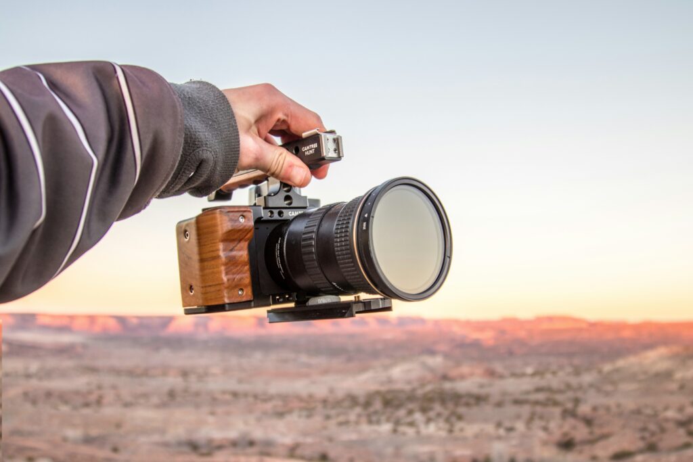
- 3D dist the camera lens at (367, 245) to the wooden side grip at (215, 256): 11.5 cm
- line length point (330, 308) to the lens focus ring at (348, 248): 6.6 cm
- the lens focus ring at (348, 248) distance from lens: 76.9 cm
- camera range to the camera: 81.1 cm
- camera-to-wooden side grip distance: 78.3 cm
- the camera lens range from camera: 75.1 cm
